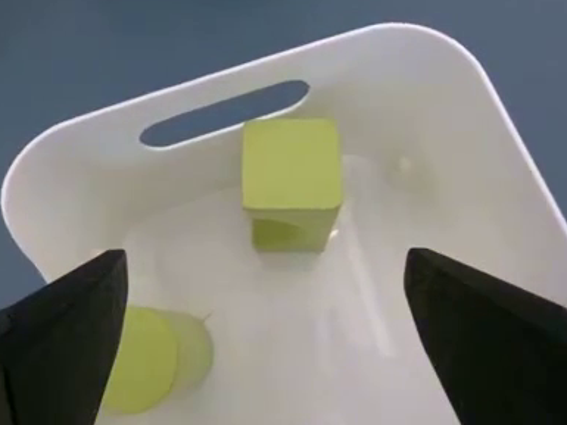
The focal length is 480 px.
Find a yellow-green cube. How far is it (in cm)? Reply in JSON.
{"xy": [292, 181], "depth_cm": 14.1}
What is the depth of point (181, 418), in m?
0.181
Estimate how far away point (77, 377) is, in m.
0.077
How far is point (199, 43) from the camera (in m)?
0.235
